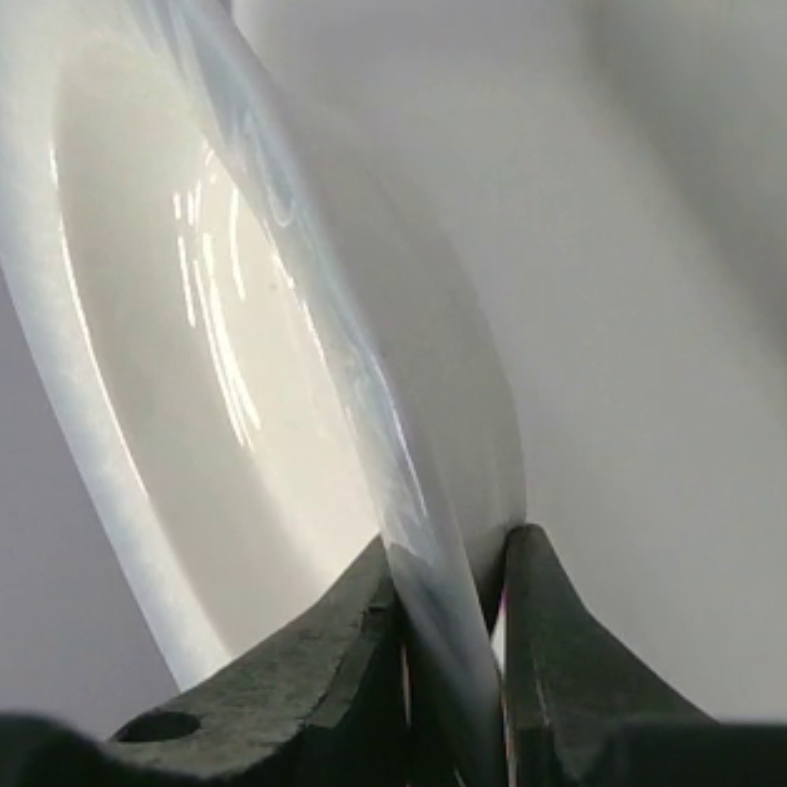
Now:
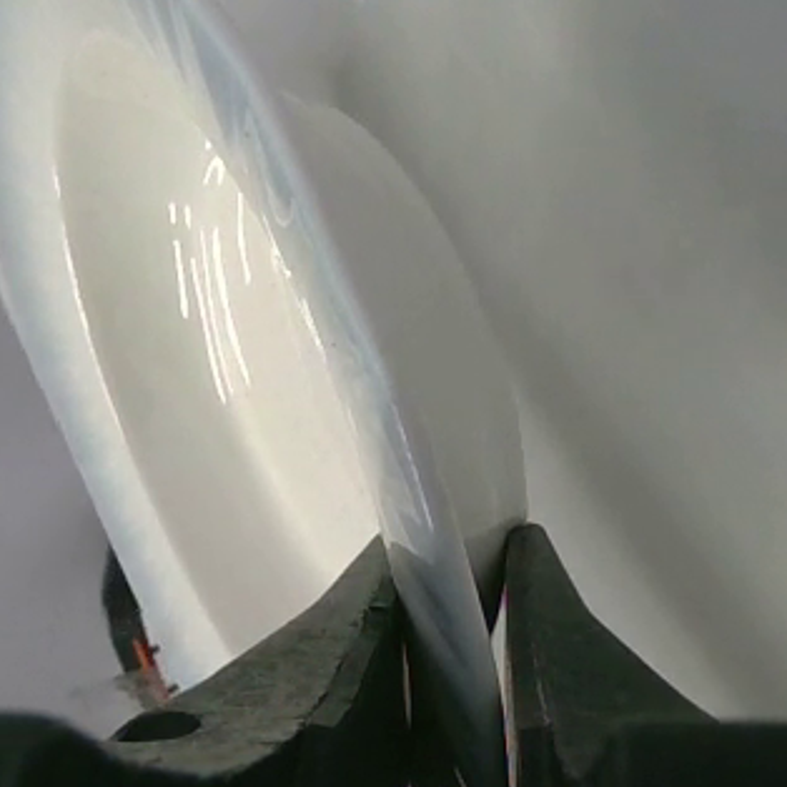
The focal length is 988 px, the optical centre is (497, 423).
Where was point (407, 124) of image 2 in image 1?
[662, 54]
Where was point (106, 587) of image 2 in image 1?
hidden
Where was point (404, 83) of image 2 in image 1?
[665, 15]
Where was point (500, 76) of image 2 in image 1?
[776, 6]
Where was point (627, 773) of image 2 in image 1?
on the gripper
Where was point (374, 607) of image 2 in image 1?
on the gripper
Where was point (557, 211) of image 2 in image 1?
out of view
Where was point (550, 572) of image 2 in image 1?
on the gripper
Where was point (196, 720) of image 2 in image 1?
on the gripper
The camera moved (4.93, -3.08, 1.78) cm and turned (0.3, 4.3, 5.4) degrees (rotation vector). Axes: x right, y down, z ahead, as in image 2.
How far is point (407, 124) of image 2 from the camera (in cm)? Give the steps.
Match in image 1: (662, 54)
Lens distortion: small
With the camera's turn undone = (662, 54) rotated by (-0.3, -4.3, -5.4) degrees = (552, 53)
Disparity in x = 552 - 407 = 145 px
Pixels from centre = 552 - 497 = 55 px
Depth = (focal length * move right - pixels from centre * move ahead) / disparity = (988 * 4.93 - 55 * 1.78) / 145 = (4870.84 - 97.9) / 145 = 4772.94 / 145 = 32.9 cm
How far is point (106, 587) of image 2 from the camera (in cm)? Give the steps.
Match in image 1: hidden, so can't triangulate
Depth ~ 71.6 cm
